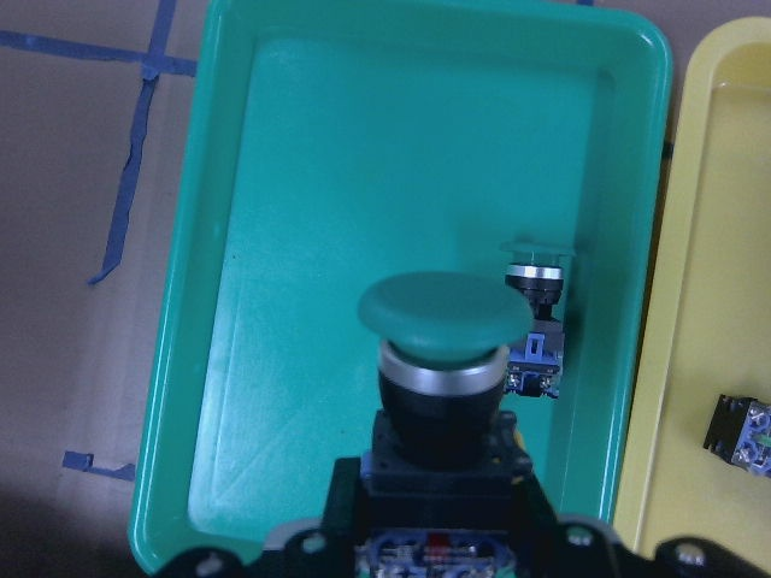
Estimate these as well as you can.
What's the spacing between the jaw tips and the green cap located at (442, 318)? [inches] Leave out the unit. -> 2.5
